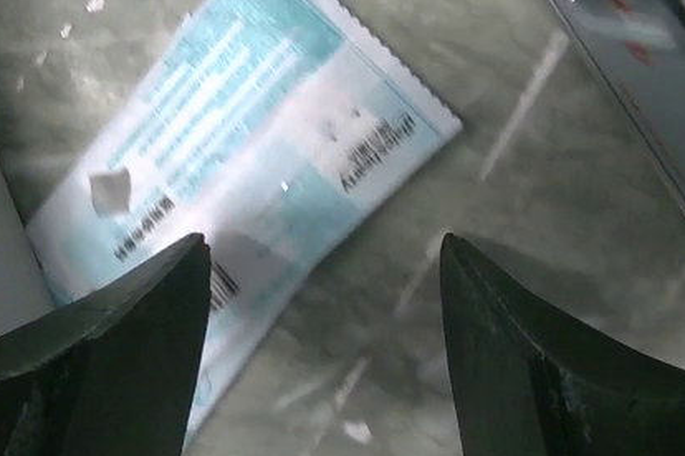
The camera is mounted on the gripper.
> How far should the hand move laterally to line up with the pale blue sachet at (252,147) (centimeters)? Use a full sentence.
To be in line with the pale blue sachet at (252,147), the fingertips should slide 1.7 cm to the left.
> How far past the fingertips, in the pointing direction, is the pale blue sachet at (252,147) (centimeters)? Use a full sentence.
Looking down the gripper's axis, the fingertips are behind the pale blue sachet at (252,147) by 1.9 cm.
